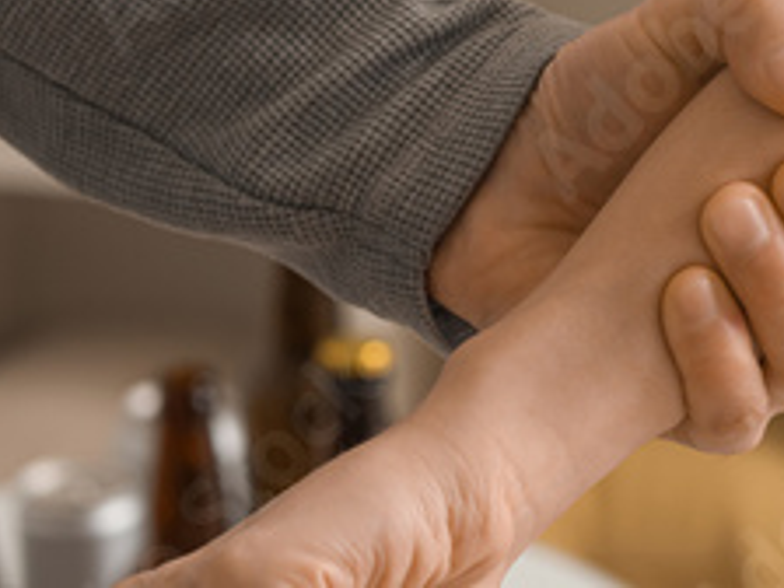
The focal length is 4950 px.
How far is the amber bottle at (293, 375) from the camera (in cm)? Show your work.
Opposite edges: (292, 270), (257, 507)
True size: about 8.4 cm
Apparent size = sqrt((292 - 257)^2 + (507 - 270)^2) = 240 px
Depth = focal length * true size / apparent size = 4950 * 8.4 / 240 = 173.2 cm
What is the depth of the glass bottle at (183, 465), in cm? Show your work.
Opposite edges: (193, 363), (186, 554)
True size: about 5.6 cm
Apparent size = sqrt((193 - 186)^2 + (554 - 363)^2) = 191 px
Depth = focal length * true size / apparent size = 4950 * 5.6 / 191 = 145.1 cm
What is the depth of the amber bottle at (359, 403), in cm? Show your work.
Opposite edges: (340, 333), (355, 447)
True size: about 3.3 cm
Apparent size = sqrt((355 - 340)^2 + (447 - 333)^2) = 115 px
Depth = focal length * true size / apparent size = 4950 * 3.3 / 115 = 142.0 cm
